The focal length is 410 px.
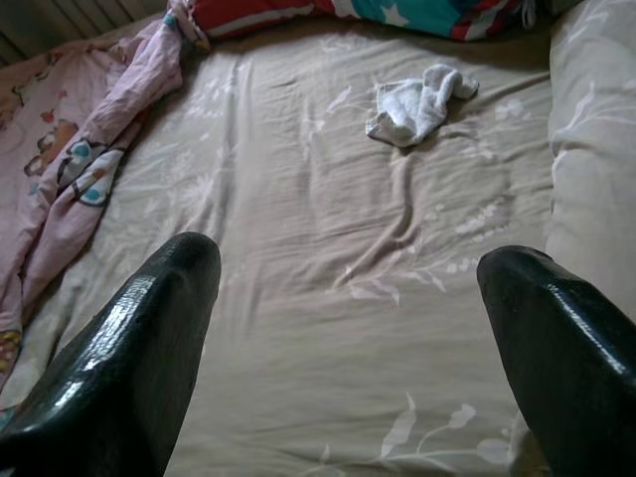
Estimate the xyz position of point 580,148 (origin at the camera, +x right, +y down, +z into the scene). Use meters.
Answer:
(0.295, -0.102, 0.437)

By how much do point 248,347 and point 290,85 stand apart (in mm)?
561

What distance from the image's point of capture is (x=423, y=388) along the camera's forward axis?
1.412 ft

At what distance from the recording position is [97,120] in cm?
86.1

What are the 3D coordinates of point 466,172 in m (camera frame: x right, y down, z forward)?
(0.219, -0.098, 0.580)

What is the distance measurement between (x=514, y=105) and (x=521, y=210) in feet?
0.658

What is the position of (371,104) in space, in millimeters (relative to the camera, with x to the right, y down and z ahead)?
(97, -247, 725)

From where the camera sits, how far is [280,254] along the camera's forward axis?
60.3 centimetres

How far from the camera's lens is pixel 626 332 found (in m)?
0.061

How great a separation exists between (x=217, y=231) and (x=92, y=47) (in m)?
0.984

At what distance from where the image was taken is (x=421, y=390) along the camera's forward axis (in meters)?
0.430

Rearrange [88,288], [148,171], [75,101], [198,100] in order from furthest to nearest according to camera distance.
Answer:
[75,101]
[198,100]
[148,171]
[88,288]

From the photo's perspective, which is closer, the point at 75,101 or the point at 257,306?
the point at 257,306

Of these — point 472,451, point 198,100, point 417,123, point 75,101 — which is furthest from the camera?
point 75,101

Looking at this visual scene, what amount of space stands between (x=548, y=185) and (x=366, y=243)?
0.256 meters

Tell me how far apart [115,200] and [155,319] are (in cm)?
85.7

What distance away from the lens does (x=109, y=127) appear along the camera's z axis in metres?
0.867

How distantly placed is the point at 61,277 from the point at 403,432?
666 mm

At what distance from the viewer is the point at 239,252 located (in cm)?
63.1

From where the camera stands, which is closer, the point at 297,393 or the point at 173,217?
the point at 297,393

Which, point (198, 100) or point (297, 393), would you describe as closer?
point (297, 393)

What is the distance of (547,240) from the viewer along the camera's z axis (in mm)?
480

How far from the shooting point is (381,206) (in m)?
0.595
